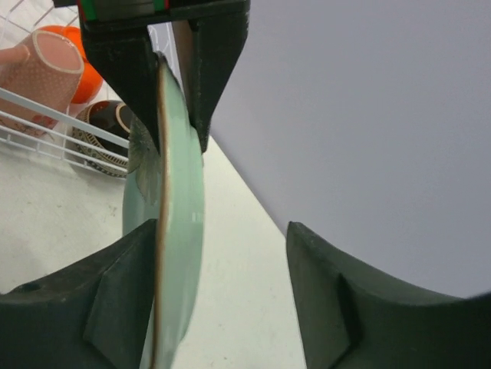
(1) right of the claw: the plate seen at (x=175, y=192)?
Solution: Nope
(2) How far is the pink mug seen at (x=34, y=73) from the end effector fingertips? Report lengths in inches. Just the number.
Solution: 11.0
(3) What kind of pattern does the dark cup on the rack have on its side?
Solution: A fine, speckled or mesh-like pattern.
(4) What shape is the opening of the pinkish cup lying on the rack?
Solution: Its opening is round.
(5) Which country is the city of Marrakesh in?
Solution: Marrakesh is in Morocco.
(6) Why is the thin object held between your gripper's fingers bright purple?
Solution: It isn't purple; it's a pale green with a brownish rim.
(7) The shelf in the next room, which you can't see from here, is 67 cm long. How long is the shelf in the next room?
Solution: The shelf in the next room is 67 cm long.
